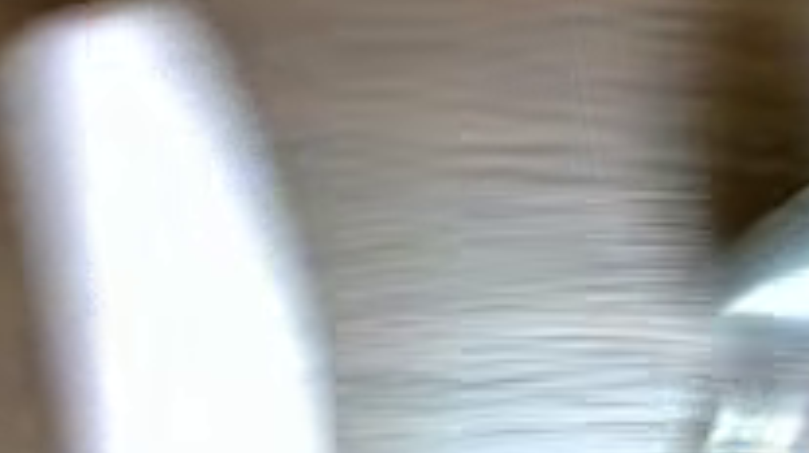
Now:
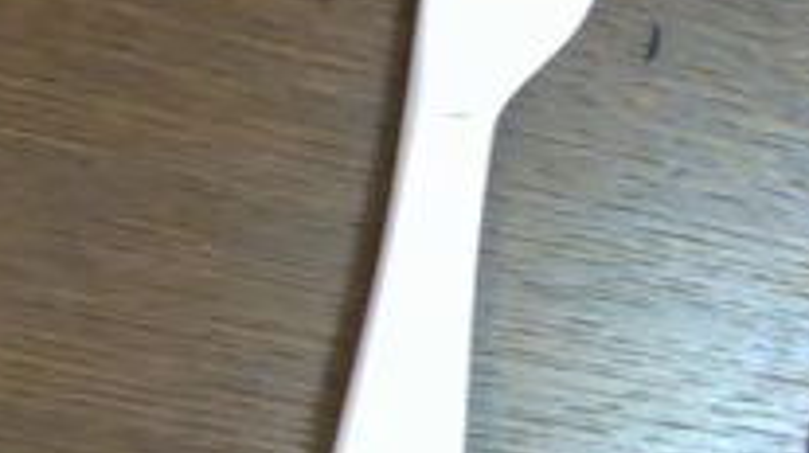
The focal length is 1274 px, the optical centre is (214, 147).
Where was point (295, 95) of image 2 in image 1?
out of view
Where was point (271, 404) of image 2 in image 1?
out of view
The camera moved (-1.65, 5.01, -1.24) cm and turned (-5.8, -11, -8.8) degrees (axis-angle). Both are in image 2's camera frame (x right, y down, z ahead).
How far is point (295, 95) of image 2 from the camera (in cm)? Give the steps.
Match in image 1: out of view, so can't triangulate
Depth ≈ 16.9 cm
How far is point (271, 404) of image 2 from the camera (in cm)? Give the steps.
Match in image 1: out of view, so can't triangulate
Depth ≈ 19.5 cm
